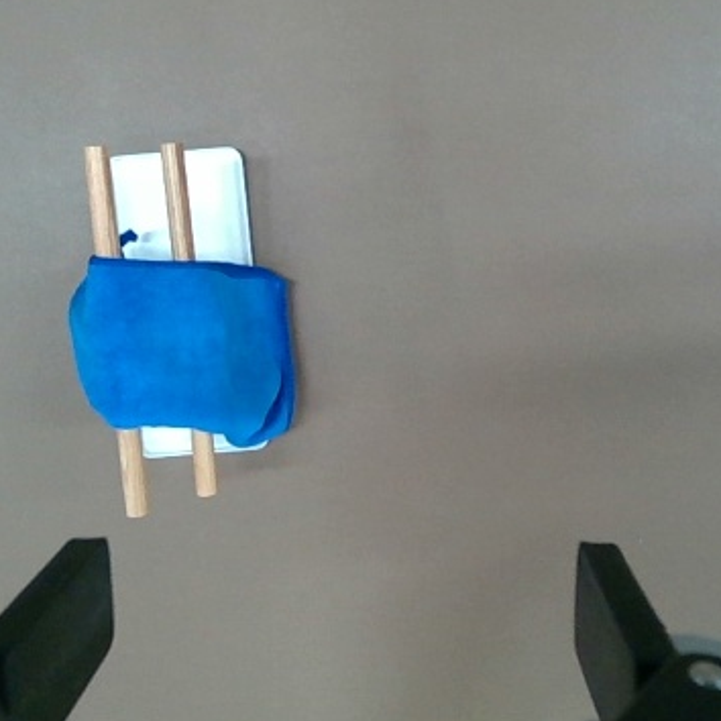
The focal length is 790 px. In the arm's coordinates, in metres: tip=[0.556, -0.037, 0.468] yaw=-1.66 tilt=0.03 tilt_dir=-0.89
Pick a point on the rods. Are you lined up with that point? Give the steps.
Rods: at (96, 202)
Spot straight below the gripper: (367, 331)
Offset right in the image ≈ -0.165 m
Offset up in the image ≈ 0.102 m
Image right, in the arm's axes = (cos(yaw), sin(yaw)) = (cos(-1.66), sin(-1.66)) = (-0.089, -0.996)
Image up, in the arm's axes = (-sin(yaw), cos(yaw)) = (0.996, -0.089)
Move = offset right × image right + offset up × image up = -0.165 × (-0.089, -0.996) + 0.102 × (0.996, -0.089) = (0.116, 0.155) m
Goal = tip + move = (0.556, -0.037) + (0.116, 0.155) = (0.672, 0.118) m
Distance to move = √(0.116² + 0.155²) = 0.194 m
Lined up (within 0.02 m)? 0.194 ≥ 0.02, so no
